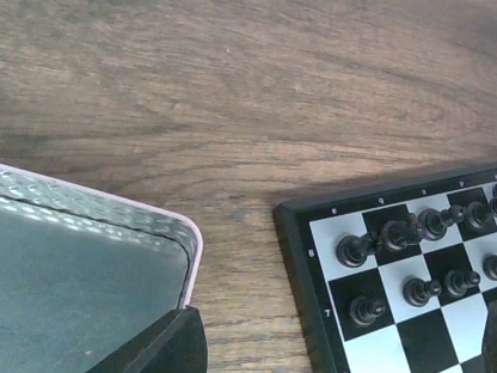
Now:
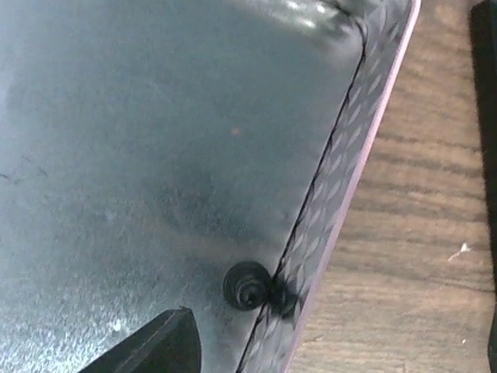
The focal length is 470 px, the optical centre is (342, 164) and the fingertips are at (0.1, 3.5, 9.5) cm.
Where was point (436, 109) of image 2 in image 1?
[256, 292]
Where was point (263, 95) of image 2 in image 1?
[110, 317]
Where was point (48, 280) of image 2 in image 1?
out of view
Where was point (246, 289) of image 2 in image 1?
out of view
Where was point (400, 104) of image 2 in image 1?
[226, 296]
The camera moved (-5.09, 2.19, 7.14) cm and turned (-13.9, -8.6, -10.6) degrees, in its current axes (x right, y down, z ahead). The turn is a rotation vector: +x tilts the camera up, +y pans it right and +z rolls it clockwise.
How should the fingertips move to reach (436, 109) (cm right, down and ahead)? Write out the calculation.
Match in image 1: (256, 292)
Lens distortion: small
With the camera's turn undone = (256, 292) rotated by (13.9, 8.6, 10.6) degrees = (318, 164)
Disparity in x = 318 − 436 = -118 px
Pixels from centre = 318 − 342 = -24 px
Depth = (focal length × move right − pixels from centre × move ahead) / disparity = (470 × (-5.09) − (-24) × 7.14) / (-118) = (-2392.3 − (-171.36)) / (-118) = -2220.94 / (-118) = 18.8 cm
Right of the camera = (x − centre x) × depth / focal length = (436 − 342) × 18.8 / 470 = 3.8 cm
Down from the camera = (y − centre y) × depth / focal length = (109 − 164) × 18.8 / 470 = -2.2 cm
Offset = (right, down, depth) − fingertips = (3.8, -2.2, 18.8) − (0.1, 3.5, 9.5) = (3.7, -5.7, 9.3) cm
Between the fingers? no
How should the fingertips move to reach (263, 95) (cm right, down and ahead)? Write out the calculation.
Match in image 1: (110, 317)
Lens distortion: small
With the camera's turn undone = (110, 317) rotated by (13.9, 8.6, 10.6) degrees = (187, 159)
Disparity in x = 187 − 263 = -76 px
Pixels from centre = 187 − 342 = -155 px
Depth = (focal length × move right − pixels from centre × move ahead) / disparity = (470 × (-5.09) − (-155) × 7.14) / (-76) = (-2392.3 − (-1106.7)) / (-76) = -1285.6 / (-76) = 16.9 cm
Right of the camera = (x − centre x) × depth / focal length = (263 − 342) × 16.9 / 470 = -2.8 cm
Down from the camera = (y − centre y) × depth / focal length = (95 − 164) × 16.9 / 470 = -2.5 cm
Offset = (right, down, depth) − fingertips = (-2.8, -2.5, 16.9) − (0.1, 3.5, 9.5) = (-2.9, -6.0, 7.4) cm
Between the fingers? no
